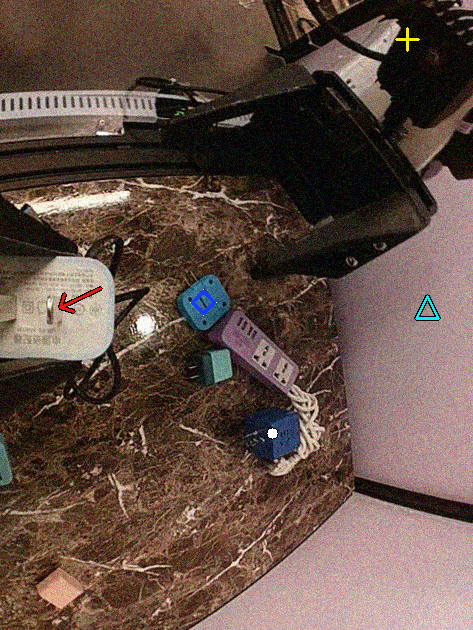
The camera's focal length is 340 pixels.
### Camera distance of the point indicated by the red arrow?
3.2 in

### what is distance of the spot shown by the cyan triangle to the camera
20.9 in

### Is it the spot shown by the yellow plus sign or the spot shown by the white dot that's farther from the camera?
the spot shown by the white dot

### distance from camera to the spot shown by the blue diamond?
17.0 in

